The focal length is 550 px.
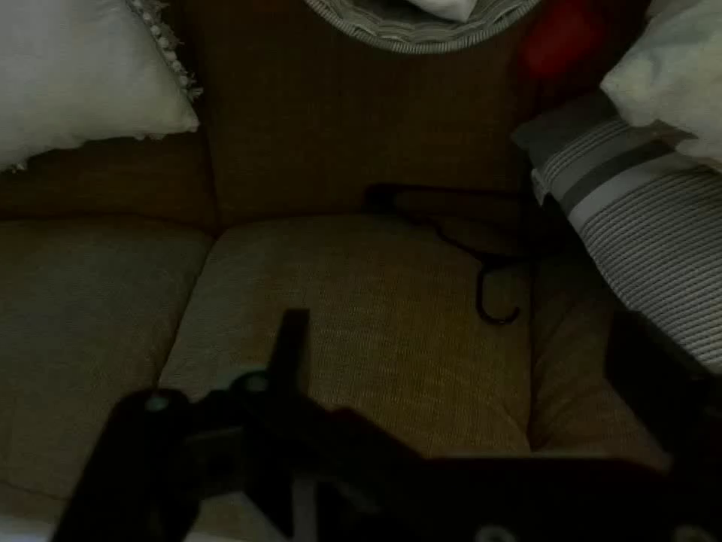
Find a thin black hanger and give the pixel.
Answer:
[495, 261]

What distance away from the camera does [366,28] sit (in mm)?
682

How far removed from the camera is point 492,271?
2.652 feet

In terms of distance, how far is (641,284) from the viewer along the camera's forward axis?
598 millimetres

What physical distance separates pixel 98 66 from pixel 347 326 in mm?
480

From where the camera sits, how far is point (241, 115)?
0.866 m

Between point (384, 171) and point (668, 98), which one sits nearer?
point (668, 98)

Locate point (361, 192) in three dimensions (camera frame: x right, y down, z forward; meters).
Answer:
(0.001, -0.127, 0.893)

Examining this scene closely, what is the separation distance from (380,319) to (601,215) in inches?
11.62

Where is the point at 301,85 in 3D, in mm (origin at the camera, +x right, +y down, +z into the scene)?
(-88, -276, 822)

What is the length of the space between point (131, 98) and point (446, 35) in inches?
17.27

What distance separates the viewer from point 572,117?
72.8 cm

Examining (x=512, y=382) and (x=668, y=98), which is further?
(x=512, y=382)

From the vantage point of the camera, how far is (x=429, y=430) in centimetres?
63.3

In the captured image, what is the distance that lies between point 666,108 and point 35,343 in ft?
2.773

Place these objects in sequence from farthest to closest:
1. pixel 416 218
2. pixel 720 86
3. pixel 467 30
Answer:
pixel 416 218
pixel 467 30
pixel 720 86

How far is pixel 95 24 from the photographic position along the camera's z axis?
71.1 centimetres

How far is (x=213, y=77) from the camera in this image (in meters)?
0.844
